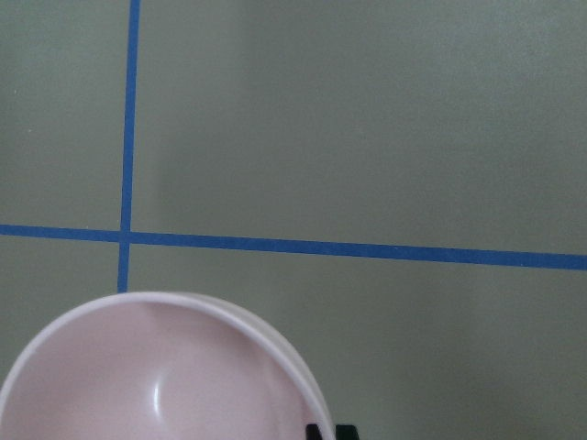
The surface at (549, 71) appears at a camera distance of 11.3 inches.
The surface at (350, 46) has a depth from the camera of 12.7 inches.
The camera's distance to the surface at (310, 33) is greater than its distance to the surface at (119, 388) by 5.3 inches.
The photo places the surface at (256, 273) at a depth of 13.2 inches.
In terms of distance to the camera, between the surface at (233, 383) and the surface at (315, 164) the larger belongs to the surface at (315, 164).
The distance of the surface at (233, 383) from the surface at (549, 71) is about 11.2 inches.
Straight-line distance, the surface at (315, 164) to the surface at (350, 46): 3.7 inches.
